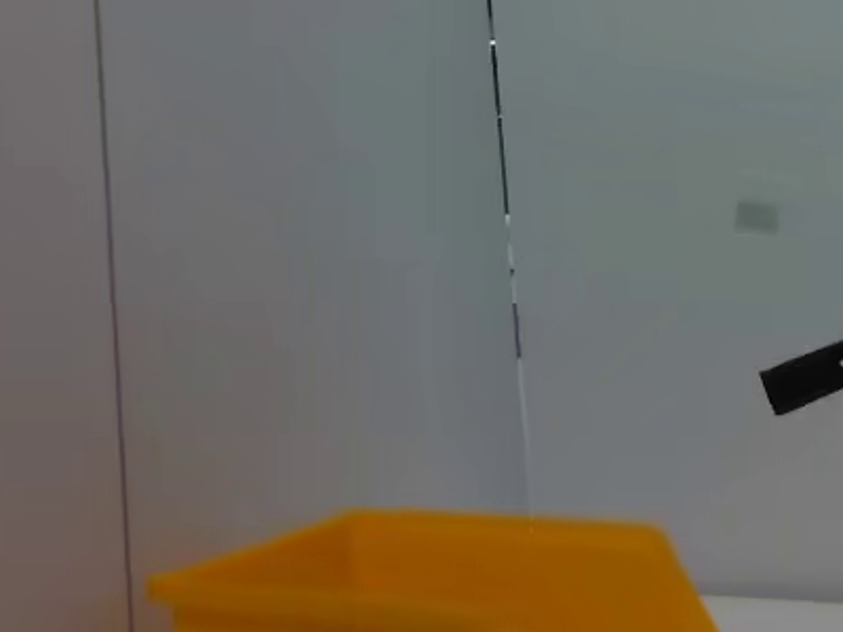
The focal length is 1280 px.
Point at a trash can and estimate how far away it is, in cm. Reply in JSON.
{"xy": [433, 580], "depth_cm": 63.9}
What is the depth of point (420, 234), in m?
0.89
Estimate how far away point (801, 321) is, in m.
0.89
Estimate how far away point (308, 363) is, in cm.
76.3
